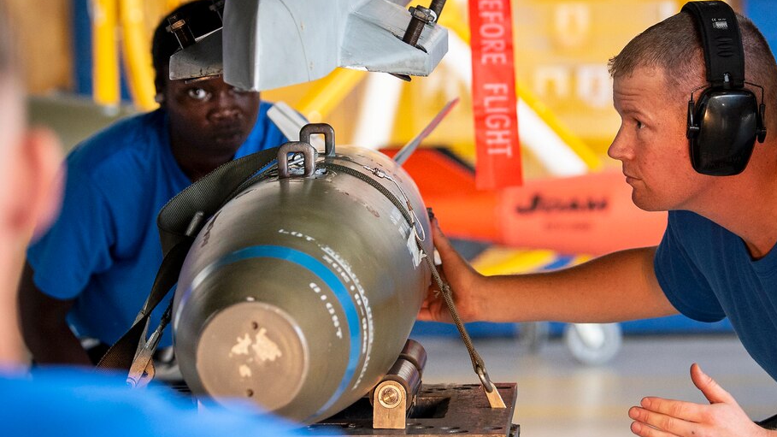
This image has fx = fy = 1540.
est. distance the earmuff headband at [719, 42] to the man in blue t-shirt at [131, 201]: 0.95 meters
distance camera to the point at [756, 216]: 1.94 meters
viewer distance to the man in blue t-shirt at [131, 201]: 2.33 meters
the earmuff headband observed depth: 1.86 meters
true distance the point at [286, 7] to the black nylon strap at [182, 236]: 0.35 meters
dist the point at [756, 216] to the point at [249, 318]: 0.69 meters
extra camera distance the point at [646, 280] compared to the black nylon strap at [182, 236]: 0.32 meters
